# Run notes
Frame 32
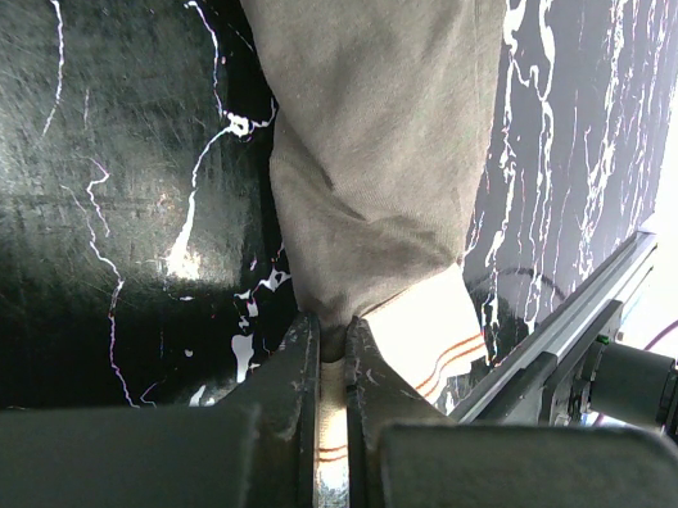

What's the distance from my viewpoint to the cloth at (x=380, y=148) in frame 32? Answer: 13.1cm
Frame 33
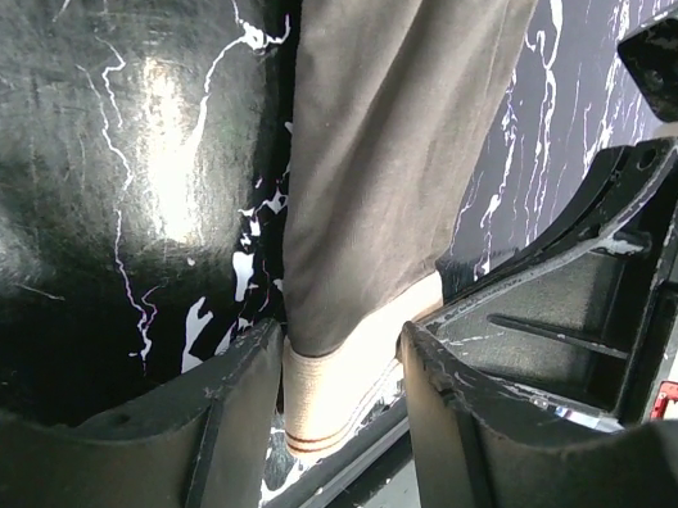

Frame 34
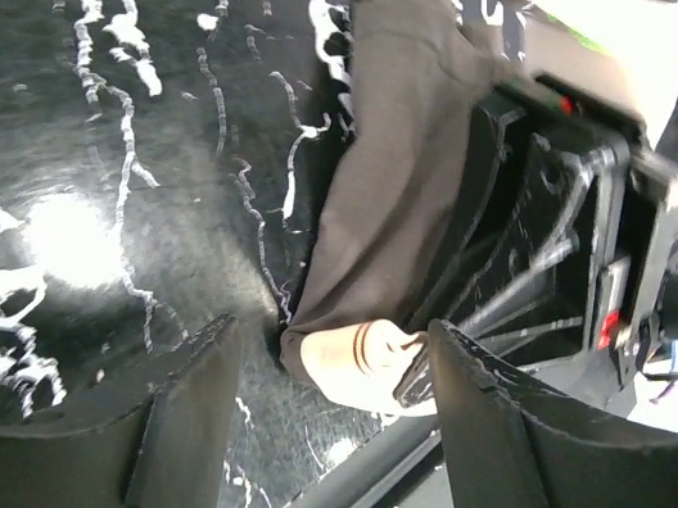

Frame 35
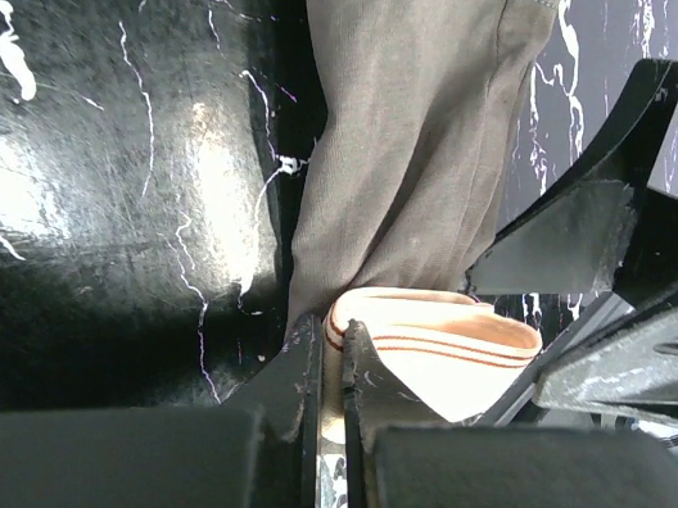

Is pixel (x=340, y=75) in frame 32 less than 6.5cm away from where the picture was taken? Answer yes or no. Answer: no
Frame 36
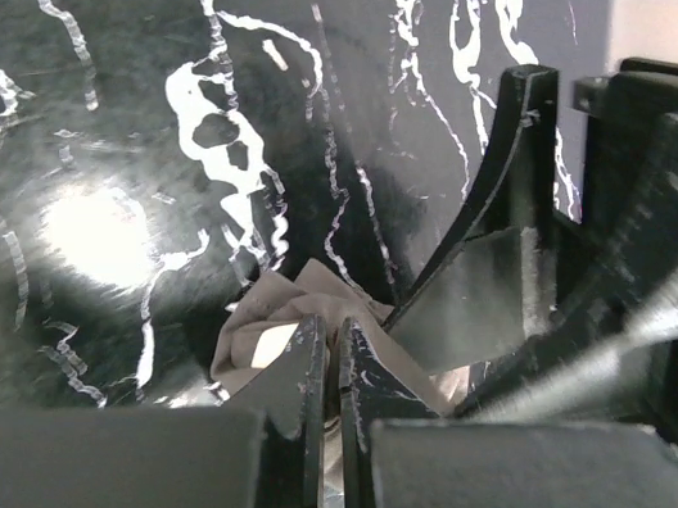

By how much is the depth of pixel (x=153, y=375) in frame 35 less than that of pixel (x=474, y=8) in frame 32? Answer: 2.7cm
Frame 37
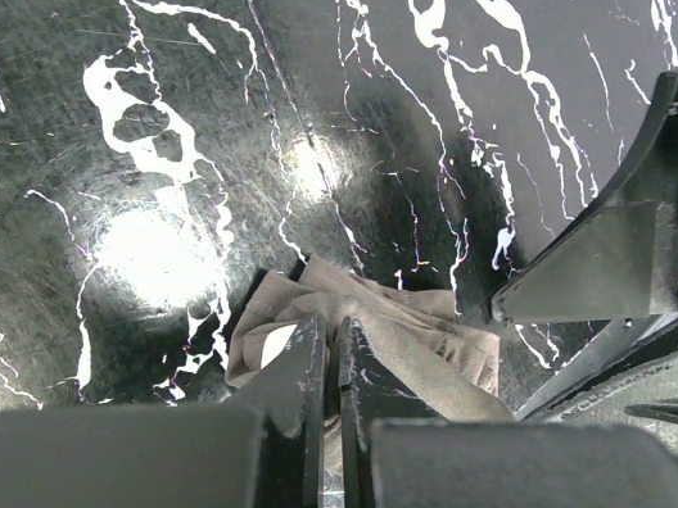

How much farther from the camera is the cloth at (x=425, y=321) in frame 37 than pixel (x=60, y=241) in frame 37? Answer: 5.2cm
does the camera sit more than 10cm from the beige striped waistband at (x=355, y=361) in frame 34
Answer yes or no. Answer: yes
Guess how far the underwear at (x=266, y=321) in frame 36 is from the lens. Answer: 17.5cm
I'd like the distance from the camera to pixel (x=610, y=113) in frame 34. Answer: 15.1cm
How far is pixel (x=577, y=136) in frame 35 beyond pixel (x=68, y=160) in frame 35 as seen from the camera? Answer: 18.4cm
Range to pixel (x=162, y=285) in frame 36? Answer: 15.4cm
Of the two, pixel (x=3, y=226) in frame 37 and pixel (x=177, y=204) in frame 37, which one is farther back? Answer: pixel (x=177, y=204) in frame 37
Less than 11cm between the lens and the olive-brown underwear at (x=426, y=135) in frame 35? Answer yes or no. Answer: no
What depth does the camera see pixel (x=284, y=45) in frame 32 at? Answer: 11.9cm
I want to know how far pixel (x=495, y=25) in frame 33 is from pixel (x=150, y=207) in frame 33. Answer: 11.7cm
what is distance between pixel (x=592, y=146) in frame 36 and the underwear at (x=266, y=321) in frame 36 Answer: 11.8cm
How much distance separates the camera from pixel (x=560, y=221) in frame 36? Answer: 16.6cm
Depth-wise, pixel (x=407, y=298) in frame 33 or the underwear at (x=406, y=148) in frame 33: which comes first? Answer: the underwear at (x=406, y=148) in frame 33
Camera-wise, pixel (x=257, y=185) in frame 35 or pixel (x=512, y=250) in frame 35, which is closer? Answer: pixel (x=257, y=185) in frame 35
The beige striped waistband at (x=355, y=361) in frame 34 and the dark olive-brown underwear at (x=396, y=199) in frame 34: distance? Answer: 7.4cm
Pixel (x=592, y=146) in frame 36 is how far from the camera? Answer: 14.7cm
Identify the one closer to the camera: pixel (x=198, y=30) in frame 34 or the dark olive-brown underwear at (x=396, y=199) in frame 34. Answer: pixel (x=198, y=30) in frame 34
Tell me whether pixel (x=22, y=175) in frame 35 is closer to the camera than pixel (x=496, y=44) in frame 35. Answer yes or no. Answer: yes
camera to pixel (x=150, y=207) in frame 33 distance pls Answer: 11.3cm
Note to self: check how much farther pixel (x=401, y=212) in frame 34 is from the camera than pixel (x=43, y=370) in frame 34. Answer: 6.8cm
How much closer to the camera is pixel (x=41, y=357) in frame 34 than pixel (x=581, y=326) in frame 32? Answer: 25.4cm
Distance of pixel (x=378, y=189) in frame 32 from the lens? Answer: 13.4cm
